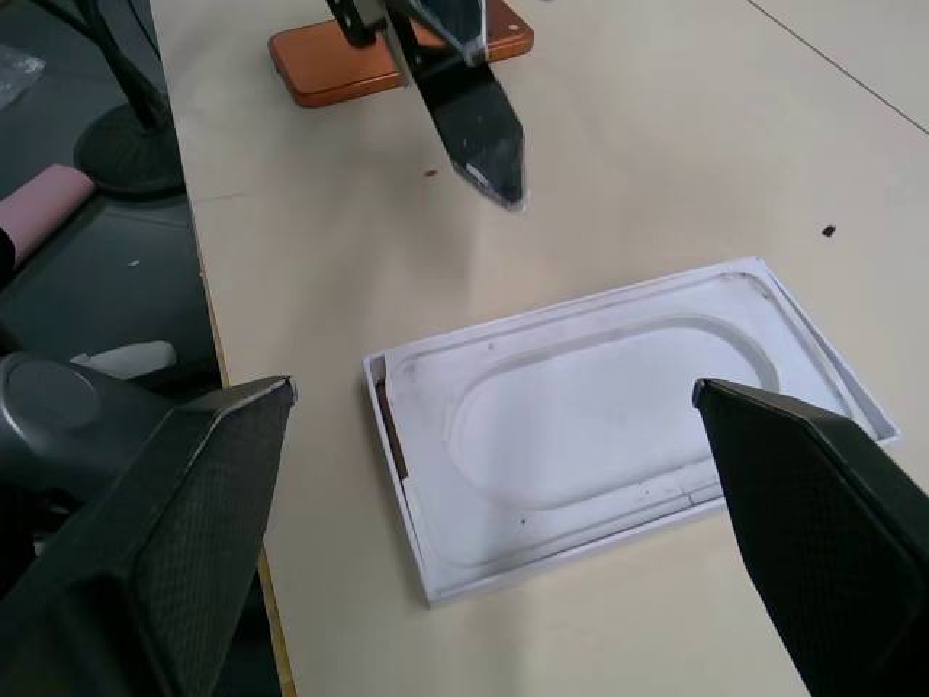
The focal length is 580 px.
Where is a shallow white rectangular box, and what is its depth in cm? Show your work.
Pixel: (543, 436)
Endpoints: (394, 481), (836, 353)
Apparent size = sqrt((836 - 394)**2 + (481 - 353)**2) = 460 px
Physical size ~ 18.7 cm
Depth = focal length * physical size / apparent size = 580 * 18.7 / 460 = 23.6 cm
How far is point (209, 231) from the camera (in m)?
0.295
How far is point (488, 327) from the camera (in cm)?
24.3
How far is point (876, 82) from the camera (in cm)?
34.8
